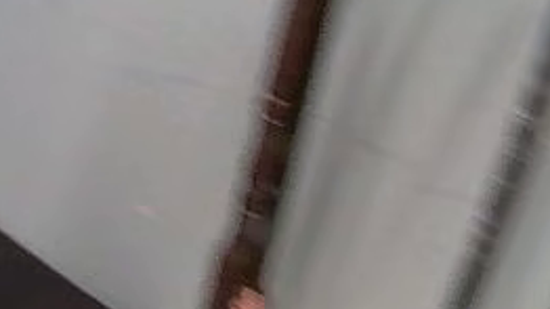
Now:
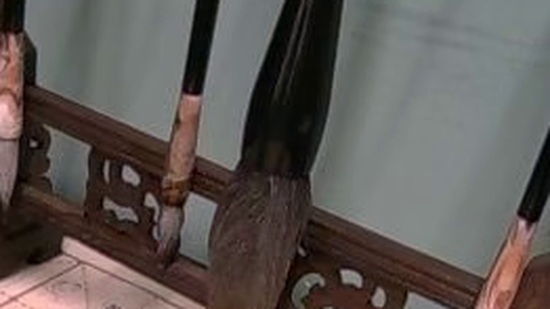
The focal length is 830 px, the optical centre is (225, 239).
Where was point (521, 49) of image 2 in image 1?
out of view
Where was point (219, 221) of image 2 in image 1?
out of view
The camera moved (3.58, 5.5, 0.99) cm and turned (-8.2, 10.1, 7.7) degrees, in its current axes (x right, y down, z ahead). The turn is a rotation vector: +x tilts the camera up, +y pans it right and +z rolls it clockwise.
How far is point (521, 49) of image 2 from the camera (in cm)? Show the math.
Match in image 1: out of view, so can't triangulate
Depth: about 34.1 cm
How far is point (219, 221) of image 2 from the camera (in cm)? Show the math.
Match in image 1: out of view, so can't triangulate
Depth: about 27.9 cm
